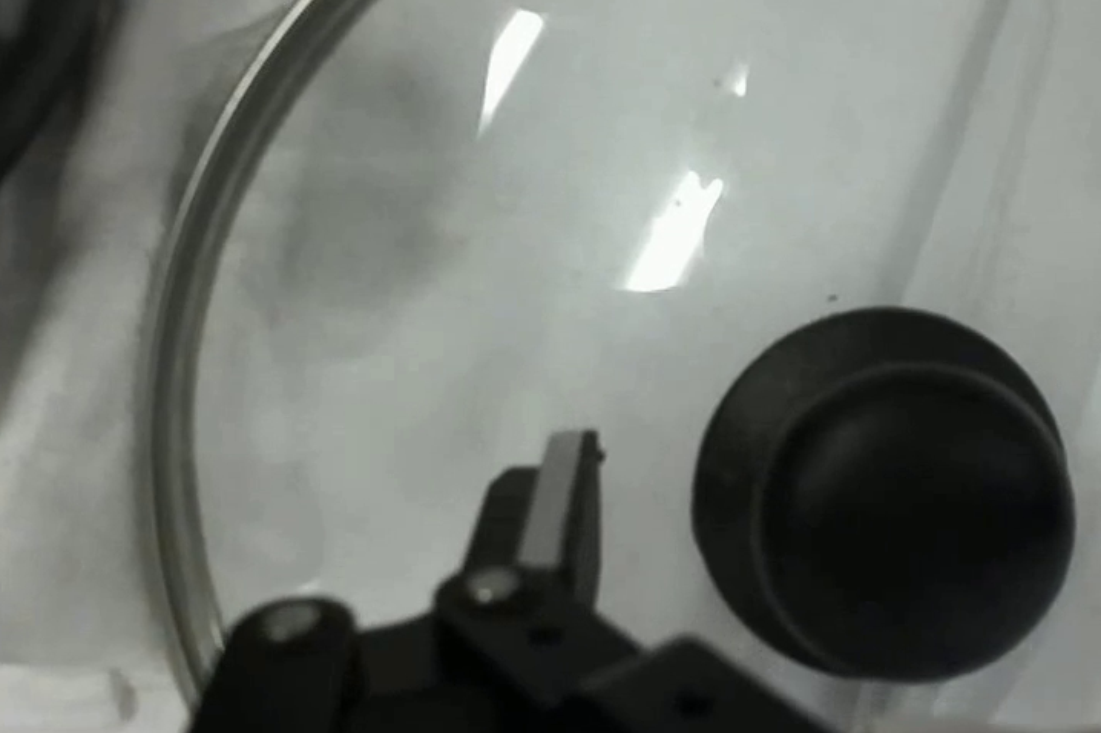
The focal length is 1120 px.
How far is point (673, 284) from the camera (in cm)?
20.7
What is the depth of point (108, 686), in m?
0.206
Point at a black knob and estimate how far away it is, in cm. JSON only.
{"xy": [920, 528], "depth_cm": 17.3}
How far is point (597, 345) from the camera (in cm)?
20.7
